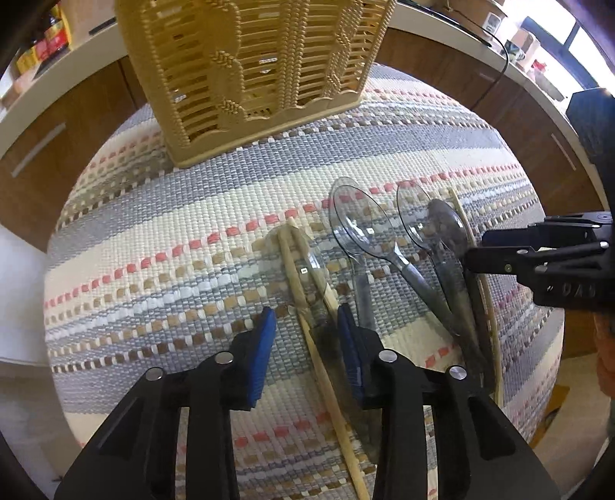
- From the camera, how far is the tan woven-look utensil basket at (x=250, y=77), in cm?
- 11.5cm.
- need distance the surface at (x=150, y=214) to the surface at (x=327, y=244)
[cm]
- 12.8cm.
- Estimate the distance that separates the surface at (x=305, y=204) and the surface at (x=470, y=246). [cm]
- 13.8cm.
